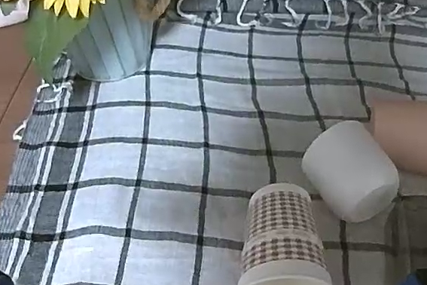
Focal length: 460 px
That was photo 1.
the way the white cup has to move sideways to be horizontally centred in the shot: left.
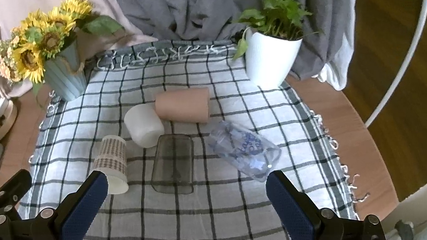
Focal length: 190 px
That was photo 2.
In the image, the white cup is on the left.
